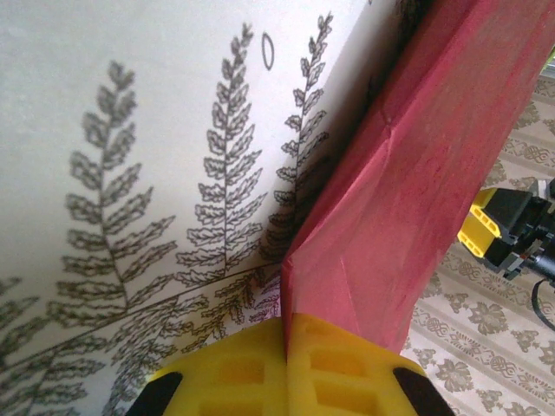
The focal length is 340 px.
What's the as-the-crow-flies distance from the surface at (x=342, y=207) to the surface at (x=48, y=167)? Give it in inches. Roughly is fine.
About 2 in.
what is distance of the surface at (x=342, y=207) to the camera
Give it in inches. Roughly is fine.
About 3 in.
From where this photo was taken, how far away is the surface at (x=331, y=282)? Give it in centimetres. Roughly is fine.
About 10 cm.
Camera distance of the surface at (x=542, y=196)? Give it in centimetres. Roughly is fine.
About 43 cm.
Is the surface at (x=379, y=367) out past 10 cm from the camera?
No.
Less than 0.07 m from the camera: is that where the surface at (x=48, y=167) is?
Yes.
